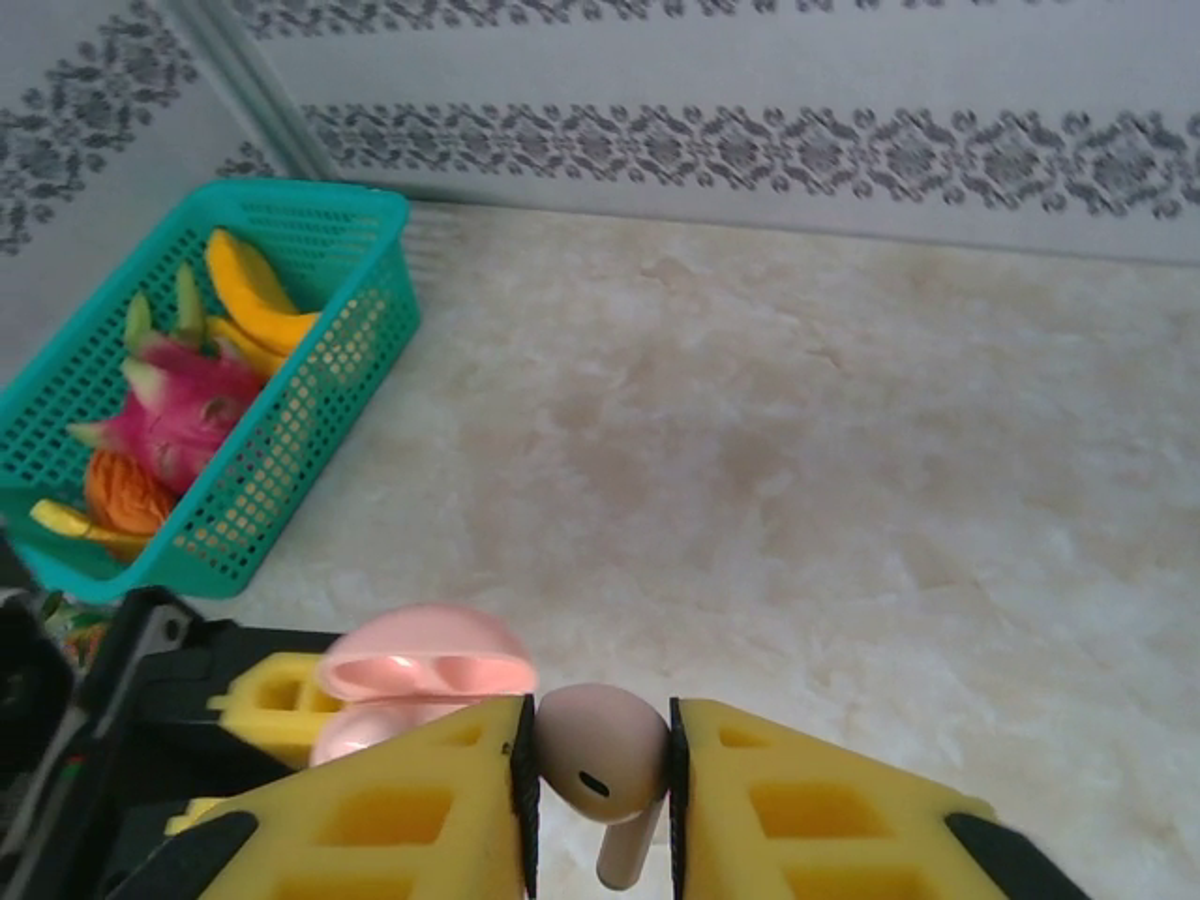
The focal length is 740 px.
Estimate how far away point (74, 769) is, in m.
0.164
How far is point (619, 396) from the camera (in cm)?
53.6
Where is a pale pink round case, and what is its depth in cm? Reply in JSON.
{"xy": [426, 660], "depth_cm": 15.9}
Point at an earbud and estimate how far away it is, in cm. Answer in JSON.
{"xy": [602, 741], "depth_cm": 8.6}
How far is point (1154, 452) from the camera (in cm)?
40.8
